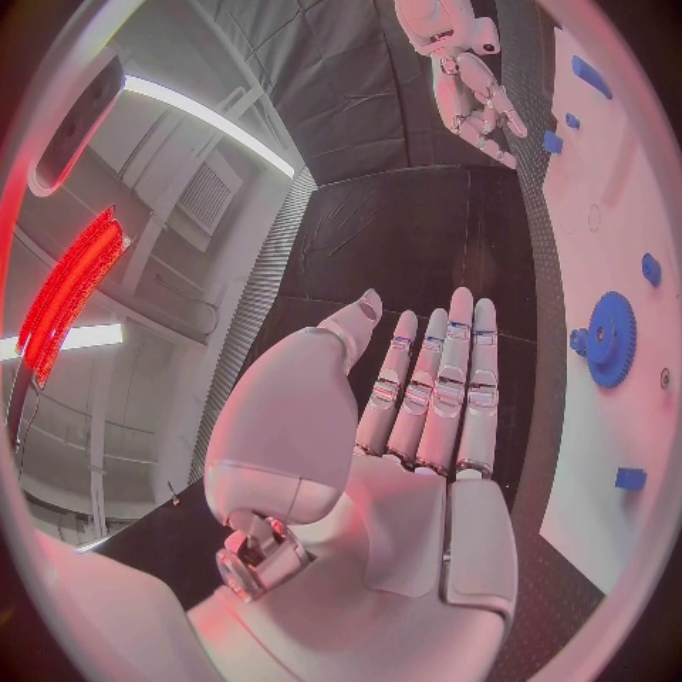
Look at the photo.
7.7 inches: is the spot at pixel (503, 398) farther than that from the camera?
Yes

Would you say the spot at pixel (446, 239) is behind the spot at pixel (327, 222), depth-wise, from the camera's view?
No

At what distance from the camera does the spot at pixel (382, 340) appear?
27.4 inches

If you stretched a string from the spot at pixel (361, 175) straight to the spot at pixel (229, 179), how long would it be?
60.8 inches

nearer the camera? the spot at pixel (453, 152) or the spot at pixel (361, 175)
The spot at pixel (453, 152)

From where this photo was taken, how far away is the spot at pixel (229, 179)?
61.8 inches

